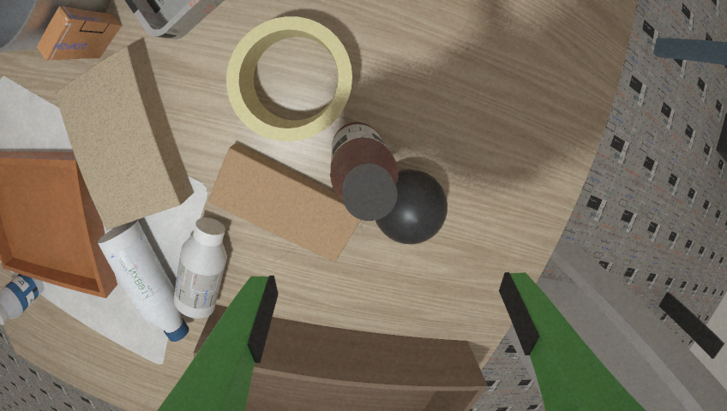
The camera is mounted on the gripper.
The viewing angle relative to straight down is 22 degrees.
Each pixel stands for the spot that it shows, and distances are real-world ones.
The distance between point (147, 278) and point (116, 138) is 0.146 metres.
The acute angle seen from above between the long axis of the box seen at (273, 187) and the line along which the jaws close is 30 degrees.
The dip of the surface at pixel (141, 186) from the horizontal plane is 0 degrees.
